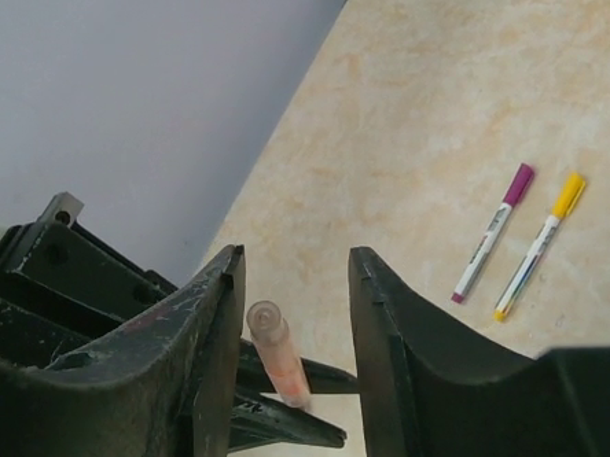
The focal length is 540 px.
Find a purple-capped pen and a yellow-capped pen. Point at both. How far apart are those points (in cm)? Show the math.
Purple-capped pen: pixel (522, 179), depth ≈ 48.6 cm
Yellow-capped pen: pixel (574, 185), depth ≈ 45.0 cm
Offset across the image ≈ 3.1 cm
Depth offset = 48.6 - 45.0 = 3.6 cm
Total distance = sqrt(offset across the image^2 + depth offset^2) = sqrt(3.1^2 + 3.6^2) = 4.8 cm
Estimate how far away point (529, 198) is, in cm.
48.3
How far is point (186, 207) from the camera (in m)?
0.826
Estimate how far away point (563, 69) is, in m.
0.523
